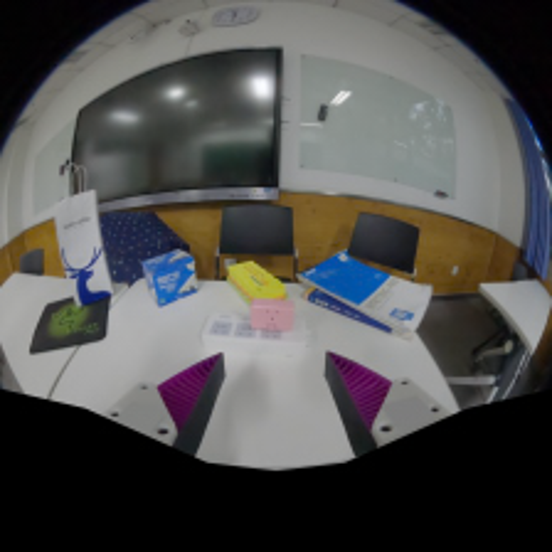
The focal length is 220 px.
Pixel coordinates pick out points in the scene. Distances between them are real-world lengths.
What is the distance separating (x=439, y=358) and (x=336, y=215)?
138.4 centimetres

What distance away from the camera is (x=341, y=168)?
1339 mm

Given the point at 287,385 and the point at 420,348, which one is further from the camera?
the point at 420,348

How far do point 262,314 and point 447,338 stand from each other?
75.49 inches

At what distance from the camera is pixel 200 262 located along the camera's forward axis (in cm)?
161.9

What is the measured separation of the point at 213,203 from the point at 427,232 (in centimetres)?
179.9

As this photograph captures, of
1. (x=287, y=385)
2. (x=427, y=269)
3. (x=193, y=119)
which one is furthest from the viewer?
(x=427, y=269)

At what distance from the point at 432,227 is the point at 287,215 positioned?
137.2cm

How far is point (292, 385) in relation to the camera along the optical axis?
11.38 inches

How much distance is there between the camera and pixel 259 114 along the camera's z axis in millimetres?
1057

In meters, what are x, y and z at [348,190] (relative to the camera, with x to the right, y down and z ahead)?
(0.525, -0.612, 1.423)

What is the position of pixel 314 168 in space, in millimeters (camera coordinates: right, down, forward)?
(260, -732, 1343)

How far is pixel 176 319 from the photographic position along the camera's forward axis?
0.41 metres

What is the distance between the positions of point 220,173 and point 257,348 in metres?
1.22

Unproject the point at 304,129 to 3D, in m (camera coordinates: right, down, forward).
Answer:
(0.189, -0.984, 1.205)

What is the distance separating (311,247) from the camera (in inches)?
62.63

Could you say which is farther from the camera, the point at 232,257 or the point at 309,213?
the point at 232,257

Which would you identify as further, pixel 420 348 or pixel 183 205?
pixel 183 205

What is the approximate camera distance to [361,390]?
0.332 feet

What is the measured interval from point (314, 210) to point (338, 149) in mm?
492

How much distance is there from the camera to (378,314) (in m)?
0.41

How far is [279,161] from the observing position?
1221 millimetres

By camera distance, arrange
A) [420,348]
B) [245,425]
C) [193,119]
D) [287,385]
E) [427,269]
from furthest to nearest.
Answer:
[427,269]
[193,119]
[420,348]
[287,385]
[245,425]
